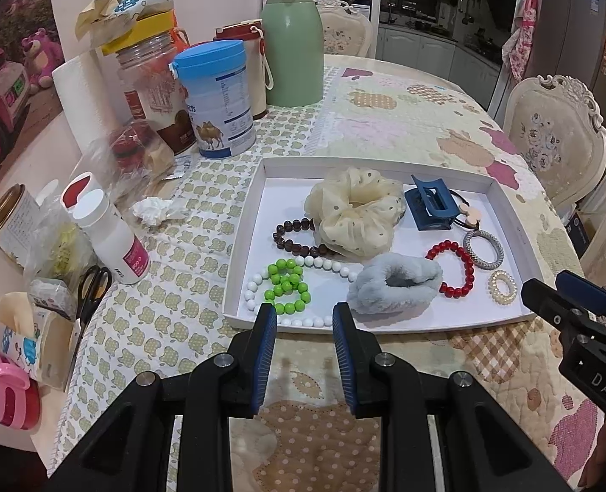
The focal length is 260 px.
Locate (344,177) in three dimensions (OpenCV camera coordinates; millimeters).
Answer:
(47, -78, 287)

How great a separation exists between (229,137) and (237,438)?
37.3 centimetres

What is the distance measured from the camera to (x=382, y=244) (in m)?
0.237

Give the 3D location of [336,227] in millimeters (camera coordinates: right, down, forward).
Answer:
(31, -17, 243)

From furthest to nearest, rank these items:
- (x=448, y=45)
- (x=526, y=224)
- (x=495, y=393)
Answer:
(x=448, y=45), (x=526, y=224), (x=495, y=393)

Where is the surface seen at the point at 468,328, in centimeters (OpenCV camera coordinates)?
(15.0, 7.6, 19.4)

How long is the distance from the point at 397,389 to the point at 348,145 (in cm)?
38.1

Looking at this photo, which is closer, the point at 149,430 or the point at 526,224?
the point at 149,430

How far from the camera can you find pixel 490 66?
148.6 cm

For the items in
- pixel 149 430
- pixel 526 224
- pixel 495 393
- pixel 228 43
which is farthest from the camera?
pixel 526 224

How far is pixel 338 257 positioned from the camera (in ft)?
0.866

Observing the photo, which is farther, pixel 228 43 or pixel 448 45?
pixel 448 45

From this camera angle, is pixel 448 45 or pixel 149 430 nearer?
pixel 149 430

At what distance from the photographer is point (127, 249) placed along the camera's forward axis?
0.728 feet

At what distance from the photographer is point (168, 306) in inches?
9.34

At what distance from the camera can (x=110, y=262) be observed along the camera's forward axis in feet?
0.704

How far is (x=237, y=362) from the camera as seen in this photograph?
0.258 feet

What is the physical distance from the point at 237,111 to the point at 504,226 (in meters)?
0.407

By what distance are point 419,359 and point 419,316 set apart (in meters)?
0.042

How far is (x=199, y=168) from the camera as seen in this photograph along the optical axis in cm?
36.4

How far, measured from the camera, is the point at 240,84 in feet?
0.998

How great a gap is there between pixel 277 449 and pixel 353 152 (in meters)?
0.385

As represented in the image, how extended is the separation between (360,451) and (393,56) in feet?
11.353
